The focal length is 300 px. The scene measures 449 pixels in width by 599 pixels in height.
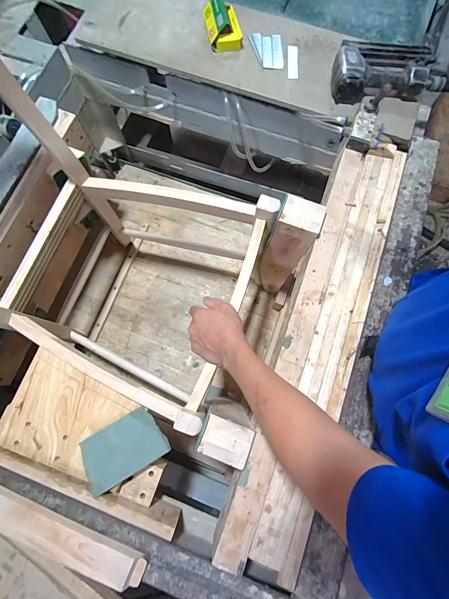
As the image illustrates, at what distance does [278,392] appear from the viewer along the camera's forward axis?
385mm

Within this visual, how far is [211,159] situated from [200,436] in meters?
1.405

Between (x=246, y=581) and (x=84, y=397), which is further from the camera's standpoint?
(x=84, y=397)

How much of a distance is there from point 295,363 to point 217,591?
363 mm

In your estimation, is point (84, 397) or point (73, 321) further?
point (73, 321)

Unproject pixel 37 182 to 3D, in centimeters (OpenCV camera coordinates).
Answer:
(-39.9, -24.9, 63.9)

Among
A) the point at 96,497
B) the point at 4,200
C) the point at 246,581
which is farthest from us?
the point at 4,200

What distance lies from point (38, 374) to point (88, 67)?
2.676ft

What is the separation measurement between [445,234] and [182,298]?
1.346m

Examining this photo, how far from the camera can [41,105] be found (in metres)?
0.678

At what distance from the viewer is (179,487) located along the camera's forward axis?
0.802m

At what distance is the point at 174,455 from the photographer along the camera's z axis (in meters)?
0.847

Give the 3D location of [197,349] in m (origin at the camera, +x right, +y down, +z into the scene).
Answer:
(-0.049, 0.089, 0.534)

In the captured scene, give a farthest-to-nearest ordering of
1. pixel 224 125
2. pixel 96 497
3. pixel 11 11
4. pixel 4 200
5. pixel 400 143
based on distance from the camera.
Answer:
pixel 11 11 → pixel 224 125 → pixel 400 143 → pixel 4 200 → pixel 96 497

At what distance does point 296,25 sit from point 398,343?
0.831 meters

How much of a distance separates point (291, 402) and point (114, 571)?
14.45 inches

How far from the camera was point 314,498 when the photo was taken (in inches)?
11.56

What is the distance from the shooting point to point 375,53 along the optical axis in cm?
69.8

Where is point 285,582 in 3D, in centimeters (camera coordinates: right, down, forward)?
(9.6, 44.6, 47.1)

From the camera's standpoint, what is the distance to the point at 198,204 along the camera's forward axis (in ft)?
2.091

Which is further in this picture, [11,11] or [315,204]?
[11,11]

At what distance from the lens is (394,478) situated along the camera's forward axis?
24.6cm

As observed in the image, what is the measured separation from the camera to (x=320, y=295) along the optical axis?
554 mm
